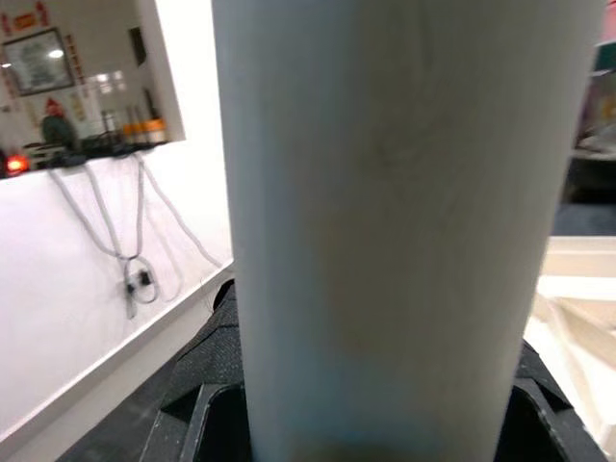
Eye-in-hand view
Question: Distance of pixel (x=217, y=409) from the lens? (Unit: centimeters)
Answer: 6.2 cm

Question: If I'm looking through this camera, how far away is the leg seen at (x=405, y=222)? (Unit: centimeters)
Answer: 4.6 cm

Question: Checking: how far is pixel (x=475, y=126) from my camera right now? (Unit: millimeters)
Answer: 43 mm

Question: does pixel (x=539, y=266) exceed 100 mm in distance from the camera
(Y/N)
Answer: N

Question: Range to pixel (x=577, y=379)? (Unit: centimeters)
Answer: 31.2 cm

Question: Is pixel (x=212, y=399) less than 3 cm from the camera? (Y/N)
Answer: N

